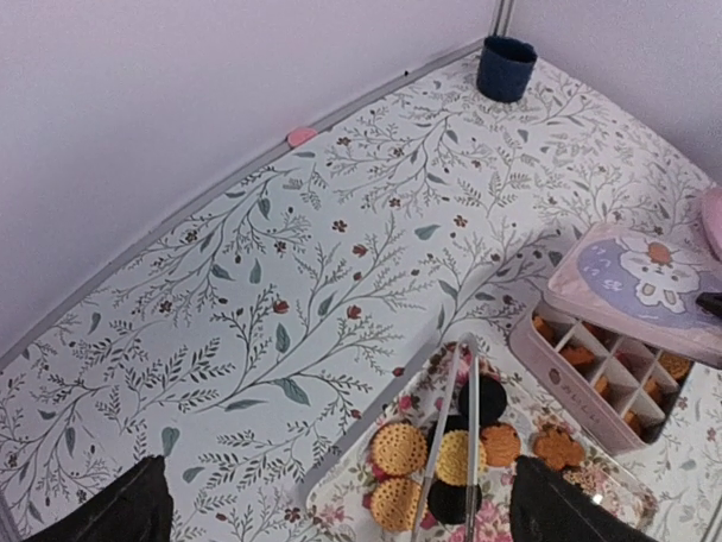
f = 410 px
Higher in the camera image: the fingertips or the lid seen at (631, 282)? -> The lid seen at (631, 282).
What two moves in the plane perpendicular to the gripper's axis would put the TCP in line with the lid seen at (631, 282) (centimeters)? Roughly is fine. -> 26 cm right, then 4 cm down.
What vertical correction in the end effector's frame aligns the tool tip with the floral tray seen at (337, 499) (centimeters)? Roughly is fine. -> 22 cm down.
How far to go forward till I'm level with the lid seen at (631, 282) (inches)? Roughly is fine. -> 8 in.
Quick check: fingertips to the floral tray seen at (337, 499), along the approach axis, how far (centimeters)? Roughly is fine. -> 14 cm.
